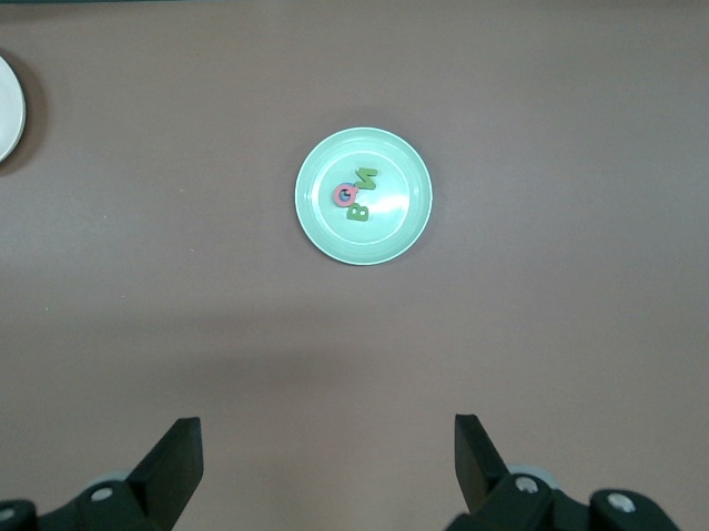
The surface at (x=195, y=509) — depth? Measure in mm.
667

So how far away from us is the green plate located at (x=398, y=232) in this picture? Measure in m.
0.636

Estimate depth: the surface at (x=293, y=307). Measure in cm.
65.2

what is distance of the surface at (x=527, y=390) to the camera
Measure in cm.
65.5

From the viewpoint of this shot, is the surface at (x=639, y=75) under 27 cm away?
no

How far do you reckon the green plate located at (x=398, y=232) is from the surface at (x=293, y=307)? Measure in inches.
7.7

